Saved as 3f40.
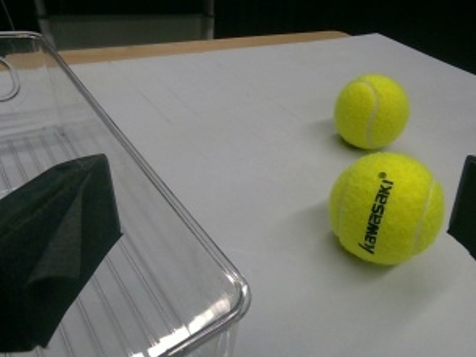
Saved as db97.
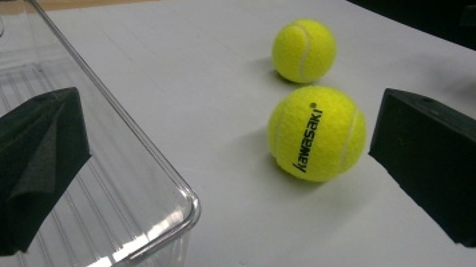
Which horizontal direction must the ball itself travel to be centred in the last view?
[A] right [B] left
B

